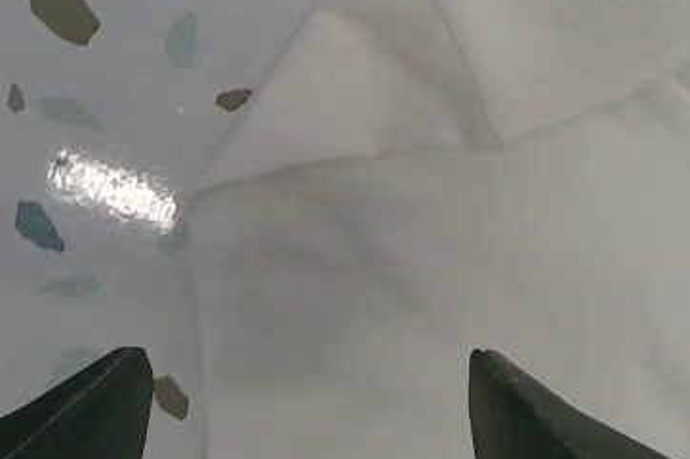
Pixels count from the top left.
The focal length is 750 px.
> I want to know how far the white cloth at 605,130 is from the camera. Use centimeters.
19.1
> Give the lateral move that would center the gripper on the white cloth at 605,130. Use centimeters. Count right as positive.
7.5
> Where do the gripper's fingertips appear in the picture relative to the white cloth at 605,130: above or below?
below
